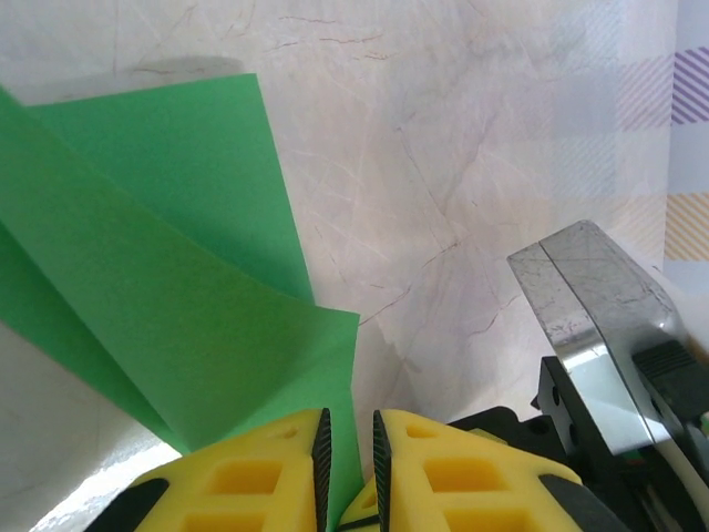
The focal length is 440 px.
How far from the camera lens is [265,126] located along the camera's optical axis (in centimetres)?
11.5

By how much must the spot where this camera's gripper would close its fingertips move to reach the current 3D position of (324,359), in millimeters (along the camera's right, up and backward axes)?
(-8, 7, -42)

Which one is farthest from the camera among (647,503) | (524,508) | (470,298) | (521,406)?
(521,406)

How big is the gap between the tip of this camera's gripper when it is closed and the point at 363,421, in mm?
64

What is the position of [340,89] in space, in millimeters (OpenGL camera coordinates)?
(-2, 55, -133)

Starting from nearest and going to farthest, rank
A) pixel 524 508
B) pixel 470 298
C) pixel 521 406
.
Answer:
1. pixel 524 508
2. pixel 470 298
3. pixel 521 406

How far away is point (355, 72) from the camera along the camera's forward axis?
13.7cm

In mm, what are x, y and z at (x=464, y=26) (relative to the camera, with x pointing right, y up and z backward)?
(49, 100, -180)

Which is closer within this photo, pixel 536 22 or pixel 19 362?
pixel 19 362

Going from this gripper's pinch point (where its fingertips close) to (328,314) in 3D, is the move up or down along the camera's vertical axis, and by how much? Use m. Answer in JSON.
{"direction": "up", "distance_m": 0.021}

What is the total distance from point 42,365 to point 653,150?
0.545 m

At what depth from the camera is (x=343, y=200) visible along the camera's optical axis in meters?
0.138

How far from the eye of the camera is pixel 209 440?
0.109 metres

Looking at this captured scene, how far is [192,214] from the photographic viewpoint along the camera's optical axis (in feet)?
0.335

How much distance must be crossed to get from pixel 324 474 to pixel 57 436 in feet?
0.178

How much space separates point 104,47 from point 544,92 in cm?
22.9

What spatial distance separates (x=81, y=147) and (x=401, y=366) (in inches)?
4.92

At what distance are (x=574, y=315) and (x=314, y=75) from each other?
0.307 ft

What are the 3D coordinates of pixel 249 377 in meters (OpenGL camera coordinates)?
(-0.026, -0.029, -0.116)

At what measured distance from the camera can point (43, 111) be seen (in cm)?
8.0

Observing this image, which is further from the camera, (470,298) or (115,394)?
(470,298)

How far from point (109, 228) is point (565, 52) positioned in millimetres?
277

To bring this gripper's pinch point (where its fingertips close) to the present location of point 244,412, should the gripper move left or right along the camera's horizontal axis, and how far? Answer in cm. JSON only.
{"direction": "left", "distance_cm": 2.8}

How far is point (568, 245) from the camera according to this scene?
0.106 m

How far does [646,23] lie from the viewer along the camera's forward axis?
39.3cm

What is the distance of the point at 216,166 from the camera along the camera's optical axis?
106 mm
